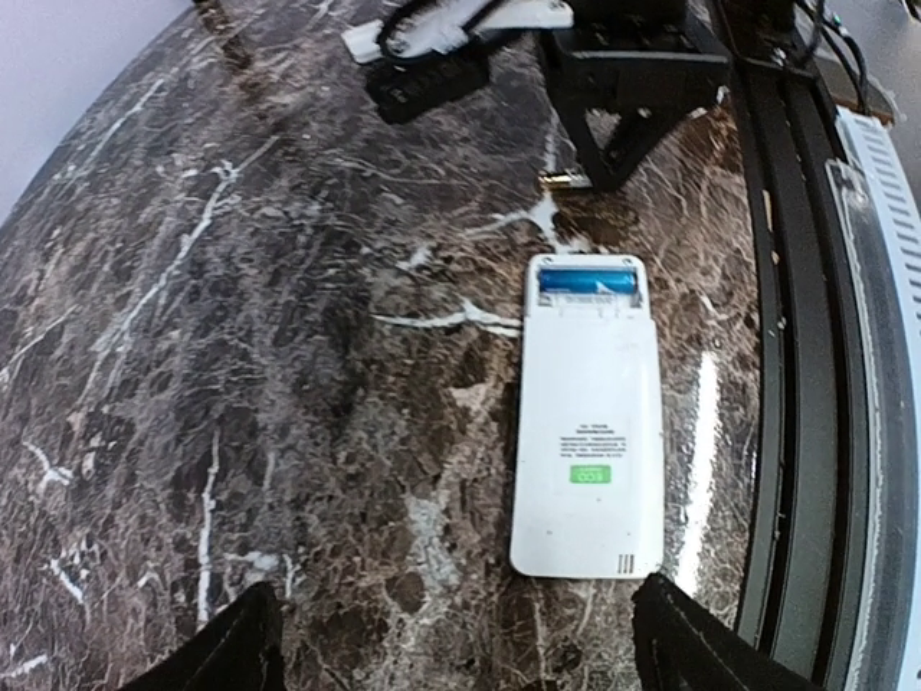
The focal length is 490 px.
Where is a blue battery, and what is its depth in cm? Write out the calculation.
Location: (577, 281)
Opposite edges: (538, 280), (636, 282)
Apparent span = √((636 - 538)² + (282 - 280)²) = 98 px
Real span ≈ 4.3 cm
Distance from the camera = focal length · real span / apparent span = 490 · 4.3 / 98 = 21.5 cm
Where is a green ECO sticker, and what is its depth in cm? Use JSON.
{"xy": [580, 474], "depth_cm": 16.8}
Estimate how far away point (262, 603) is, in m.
0.08
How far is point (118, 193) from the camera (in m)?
0.34
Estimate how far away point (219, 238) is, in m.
0.28
